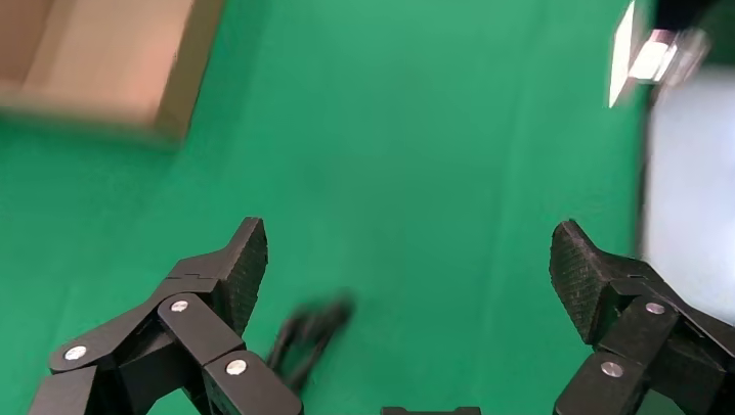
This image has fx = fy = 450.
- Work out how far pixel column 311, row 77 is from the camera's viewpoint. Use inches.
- 15.7 inches.
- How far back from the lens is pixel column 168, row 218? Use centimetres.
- 38.6 centimetres.
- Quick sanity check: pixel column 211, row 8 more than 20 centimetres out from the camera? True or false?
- True.
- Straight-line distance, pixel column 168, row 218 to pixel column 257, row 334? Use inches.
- 5.0 inches.
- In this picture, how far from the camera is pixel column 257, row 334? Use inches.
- 14.1 inches.
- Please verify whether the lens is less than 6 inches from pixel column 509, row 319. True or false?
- False.
